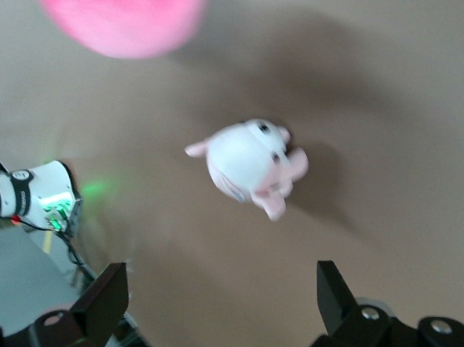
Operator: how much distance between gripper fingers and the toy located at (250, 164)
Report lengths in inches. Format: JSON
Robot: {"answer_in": 10.0}
